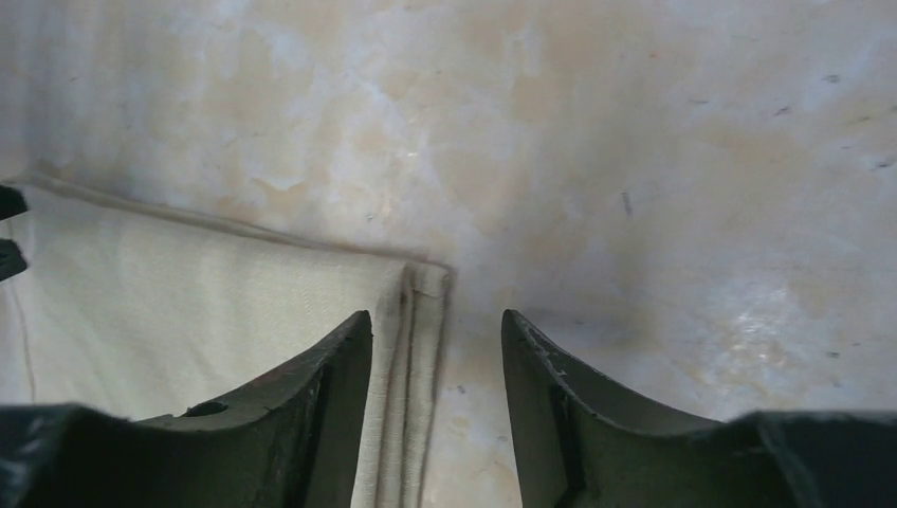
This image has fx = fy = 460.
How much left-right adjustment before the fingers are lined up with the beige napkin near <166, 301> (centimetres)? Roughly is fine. 13 centimeters to the left.
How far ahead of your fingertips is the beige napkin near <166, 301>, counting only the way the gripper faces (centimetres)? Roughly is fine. 4 centimeters.
